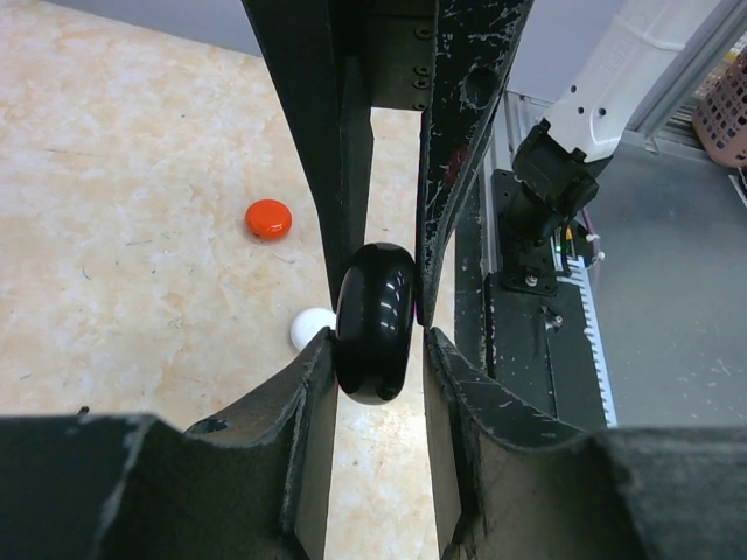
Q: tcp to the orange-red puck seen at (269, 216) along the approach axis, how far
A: Around 28.0 centimeters
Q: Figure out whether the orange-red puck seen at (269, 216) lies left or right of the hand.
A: Left
